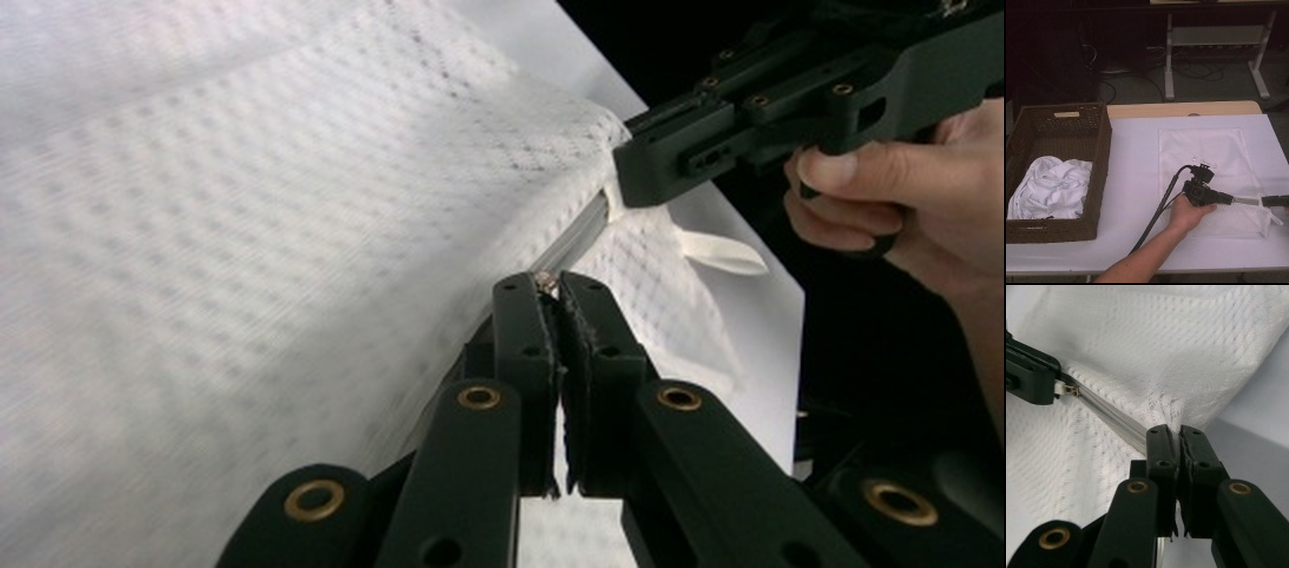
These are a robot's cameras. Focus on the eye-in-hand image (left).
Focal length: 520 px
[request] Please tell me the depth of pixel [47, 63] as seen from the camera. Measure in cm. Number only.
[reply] 11.1
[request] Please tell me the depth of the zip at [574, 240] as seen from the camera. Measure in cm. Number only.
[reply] 17.2
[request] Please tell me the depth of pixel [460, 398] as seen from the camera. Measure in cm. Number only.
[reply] 7.1
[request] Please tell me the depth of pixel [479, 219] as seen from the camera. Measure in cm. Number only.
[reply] 15.5
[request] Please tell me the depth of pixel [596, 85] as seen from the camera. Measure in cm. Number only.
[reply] 25.3
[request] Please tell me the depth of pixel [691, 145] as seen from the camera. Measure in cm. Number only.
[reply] 17.6
